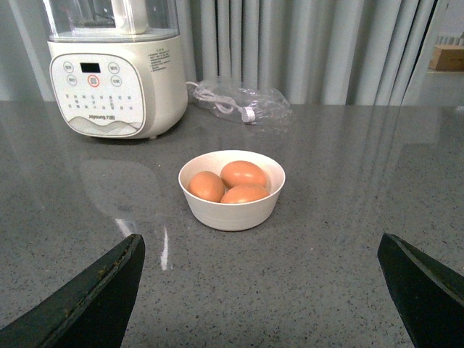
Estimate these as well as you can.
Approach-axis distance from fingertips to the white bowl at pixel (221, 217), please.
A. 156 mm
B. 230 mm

A

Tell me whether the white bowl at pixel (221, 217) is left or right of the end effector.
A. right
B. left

B

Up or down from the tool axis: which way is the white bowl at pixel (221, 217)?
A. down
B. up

A

